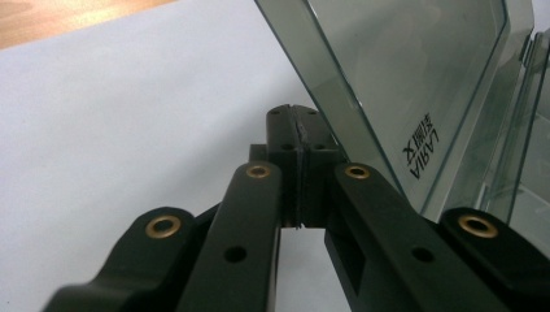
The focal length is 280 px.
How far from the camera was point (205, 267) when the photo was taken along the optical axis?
2.00 inches

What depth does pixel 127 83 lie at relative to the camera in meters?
0.146

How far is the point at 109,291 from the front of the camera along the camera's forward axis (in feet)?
0.151

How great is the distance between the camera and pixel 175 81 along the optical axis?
15.3 cm

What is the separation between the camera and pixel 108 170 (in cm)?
12.2

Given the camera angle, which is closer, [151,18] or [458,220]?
[458,220]

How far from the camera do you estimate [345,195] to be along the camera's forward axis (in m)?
0.072

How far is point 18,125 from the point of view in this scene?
124 millimetres

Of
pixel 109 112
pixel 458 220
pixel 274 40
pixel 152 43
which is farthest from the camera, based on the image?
pixel 274 40

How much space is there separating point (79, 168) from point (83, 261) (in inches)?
1.57

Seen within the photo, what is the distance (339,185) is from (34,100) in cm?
14.6

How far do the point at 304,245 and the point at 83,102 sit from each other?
125mm

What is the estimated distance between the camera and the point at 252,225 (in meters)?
0.061

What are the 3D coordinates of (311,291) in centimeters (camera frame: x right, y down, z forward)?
(1.5, 5.6, 11.5)

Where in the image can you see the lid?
(402, 72)

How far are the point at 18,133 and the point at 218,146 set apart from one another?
86 mm

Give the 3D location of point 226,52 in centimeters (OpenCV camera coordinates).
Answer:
(-3.0, -6.3, 17.1)

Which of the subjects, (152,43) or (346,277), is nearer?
(346,277)
